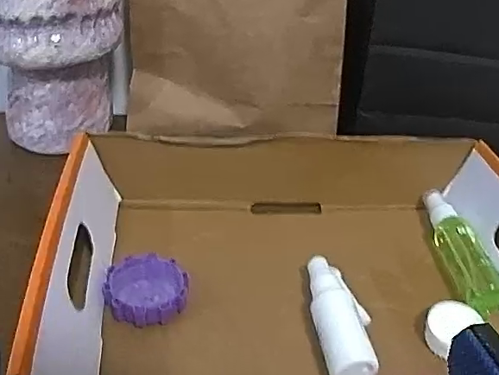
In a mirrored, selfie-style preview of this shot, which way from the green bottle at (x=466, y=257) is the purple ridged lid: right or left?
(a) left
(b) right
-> (b)
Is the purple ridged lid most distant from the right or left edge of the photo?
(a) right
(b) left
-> (a)
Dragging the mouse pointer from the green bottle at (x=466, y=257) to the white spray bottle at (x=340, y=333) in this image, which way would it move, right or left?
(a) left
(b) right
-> (a)
